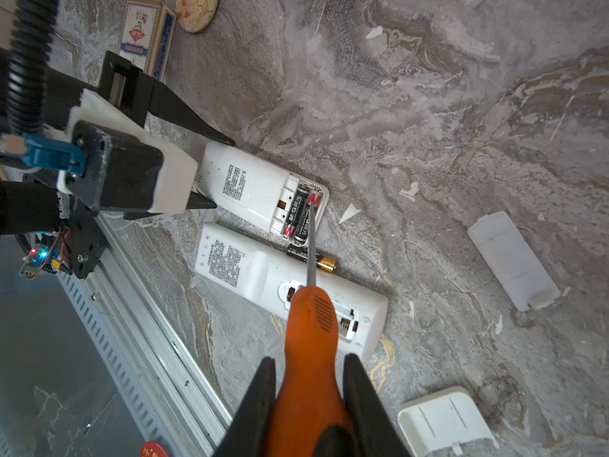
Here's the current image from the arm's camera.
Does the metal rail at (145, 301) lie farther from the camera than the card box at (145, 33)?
Yes.
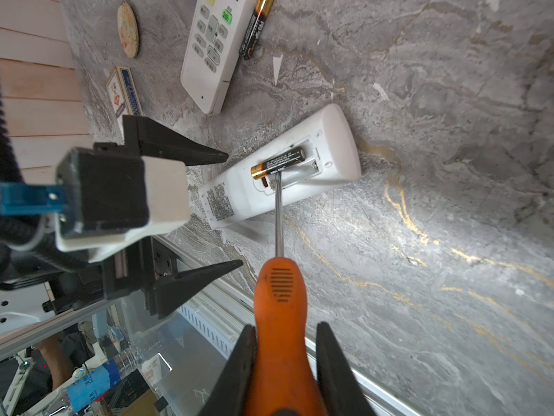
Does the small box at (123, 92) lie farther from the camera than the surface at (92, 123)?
No.
